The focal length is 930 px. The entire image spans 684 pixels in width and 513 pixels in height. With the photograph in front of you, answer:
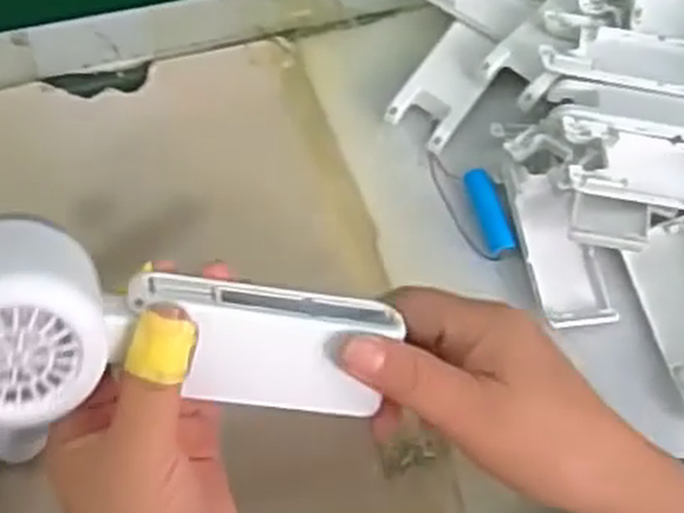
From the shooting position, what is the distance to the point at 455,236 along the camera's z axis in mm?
498

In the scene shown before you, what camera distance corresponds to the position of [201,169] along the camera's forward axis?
0.519 meters

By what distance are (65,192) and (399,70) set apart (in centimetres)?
20.2

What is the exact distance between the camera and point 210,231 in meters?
0.506

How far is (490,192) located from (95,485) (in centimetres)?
27.3

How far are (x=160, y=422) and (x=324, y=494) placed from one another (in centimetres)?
14.5

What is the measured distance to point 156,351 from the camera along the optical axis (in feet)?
1.030

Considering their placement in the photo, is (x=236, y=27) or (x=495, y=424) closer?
(x=495, y=424)

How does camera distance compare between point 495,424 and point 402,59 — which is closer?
point 495,424

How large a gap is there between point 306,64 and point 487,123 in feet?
0.364

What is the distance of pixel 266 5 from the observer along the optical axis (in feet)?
1.856

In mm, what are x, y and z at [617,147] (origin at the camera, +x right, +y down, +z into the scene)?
(142, -56, 480)

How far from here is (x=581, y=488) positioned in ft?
1.104

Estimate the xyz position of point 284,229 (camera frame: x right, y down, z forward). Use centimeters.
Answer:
(-3.2, -1.5, 50.7)

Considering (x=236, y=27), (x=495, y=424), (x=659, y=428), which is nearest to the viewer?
(x=495, y=424)

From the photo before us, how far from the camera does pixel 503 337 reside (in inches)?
13.71

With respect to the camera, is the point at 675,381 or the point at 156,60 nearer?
the point at 675,381

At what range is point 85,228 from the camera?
0.493 m

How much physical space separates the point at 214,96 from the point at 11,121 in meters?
0.114

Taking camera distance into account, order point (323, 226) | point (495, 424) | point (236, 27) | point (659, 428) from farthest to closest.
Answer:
point (236, 27) > point (323, 226) > point (659, 428) > point (495, 424)

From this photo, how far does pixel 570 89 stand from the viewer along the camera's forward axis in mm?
509

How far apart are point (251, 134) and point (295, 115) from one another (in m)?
0.028

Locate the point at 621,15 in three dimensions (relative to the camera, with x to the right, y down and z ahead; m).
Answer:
(0.160, -0.137, 0.531)
